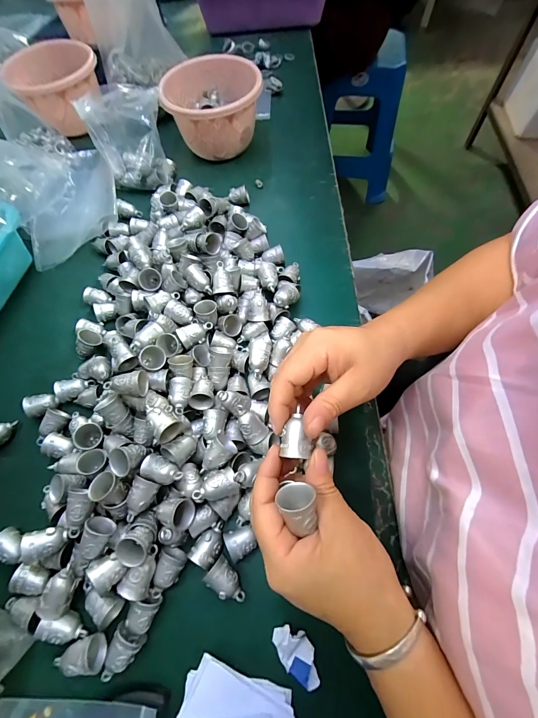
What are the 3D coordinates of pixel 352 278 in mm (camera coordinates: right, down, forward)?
(108, -105, 405)

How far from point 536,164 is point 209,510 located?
152.0 centimetres

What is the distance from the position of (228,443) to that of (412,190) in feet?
5.024

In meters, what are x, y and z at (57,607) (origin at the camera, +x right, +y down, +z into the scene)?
(-0.170, 0.200, 0.251)

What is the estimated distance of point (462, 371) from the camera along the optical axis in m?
0.223

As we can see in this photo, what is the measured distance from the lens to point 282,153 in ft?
1.680

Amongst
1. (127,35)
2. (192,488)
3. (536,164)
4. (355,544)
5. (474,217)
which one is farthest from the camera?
(474,217)

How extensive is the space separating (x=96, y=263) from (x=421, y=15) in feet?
5.632

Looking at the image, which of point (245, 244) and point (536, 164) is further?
point (536, 164)

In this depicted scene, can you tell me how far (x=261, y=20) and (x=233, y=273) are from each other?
656mm

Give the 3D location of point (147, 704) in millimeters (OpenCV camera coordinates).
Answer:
(-89, 254, 230)

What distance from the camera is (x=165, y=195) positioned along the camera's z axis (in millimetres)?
437

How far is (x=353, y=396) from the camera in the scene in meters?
0.225

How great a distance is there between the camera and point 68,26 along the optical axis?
0.607m

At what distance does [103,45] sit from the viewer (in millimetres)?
554

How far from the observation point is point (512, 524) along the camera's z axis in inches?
6.81

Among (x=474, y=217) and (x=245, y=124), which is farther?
(x=474, y=217)

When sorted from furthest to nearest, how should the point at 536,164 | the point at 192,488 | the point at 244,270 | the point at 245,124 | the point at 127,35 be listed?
the point at 536,164
the point at 127,35
the point at 245,124
the point at 244,270
the point at 192,488

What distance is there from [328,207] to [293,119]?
8.75 inches

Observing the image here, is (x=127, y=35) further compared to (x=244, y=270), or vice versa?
(x=127, y=35)

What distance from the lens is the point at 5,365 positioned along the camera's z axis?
38.4cm

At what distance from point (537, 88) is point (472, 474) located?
1.428 metres

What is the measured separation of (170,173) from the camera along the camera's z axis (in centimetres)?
51.4
